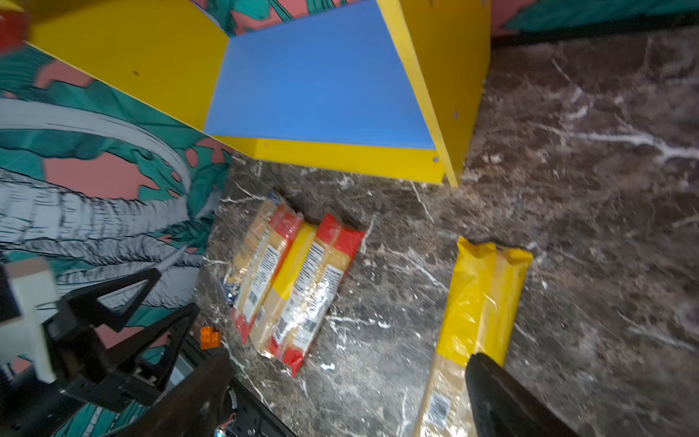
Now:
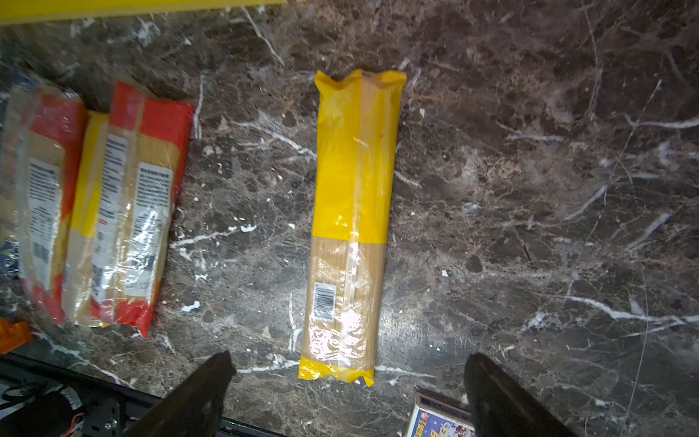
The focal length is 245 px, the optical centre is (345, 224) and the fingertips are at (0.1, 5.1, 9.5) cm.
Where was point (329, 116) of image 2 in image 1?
[465, 271]
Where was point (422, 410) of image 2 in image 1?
out of view
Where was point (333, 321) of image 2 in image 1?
[443, 429]
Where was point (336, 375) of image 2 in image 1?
out of view
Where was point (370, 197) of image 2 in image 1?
[491, 341]
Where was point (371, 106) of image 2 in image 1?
[502, 276]
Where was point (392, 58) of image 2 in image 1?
[521, 239]
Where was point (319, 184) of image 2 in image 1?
[449, 316]
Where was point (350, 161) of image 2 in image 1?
[478, 310]
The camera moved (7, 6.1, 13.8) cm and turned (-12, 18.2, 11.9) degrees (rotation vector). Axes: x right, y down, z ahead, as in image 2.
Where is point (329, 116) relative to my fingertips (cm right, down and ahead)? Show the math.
Match in image 1: (465, 271)
Lens distortion: small, but non-square pixels can throw off triangulation
Depth by eye ≈ 24.3 cm
Right of the camera ≈ -1.6 cm
Down from the camera ≈ -10.0 cm
Offset = (right, down, depth) - fingertips = (-1.6, -10.0, 24.3) - (0.1, 5.1, 9.5) = (-1.7, -15.1, 14.8) cm
Would closing now pinch that exact spot? no
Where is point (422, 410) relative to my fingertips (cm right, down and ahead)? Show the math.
Match in image 1: out of view, so can't triangulate
Depth by eye ≈ 25.9 cm
Right of the camera ≈ 8.1 cm
Down from the camera ≈ 18.3 cm
Offset = (right, down, depth) - fingertips = (8.1, 18.3, 25.9) - (0.1, 5.1, 9.5) = (8.0, 13.2, 16.4) cm
Would closing now pinch that exact spot? no
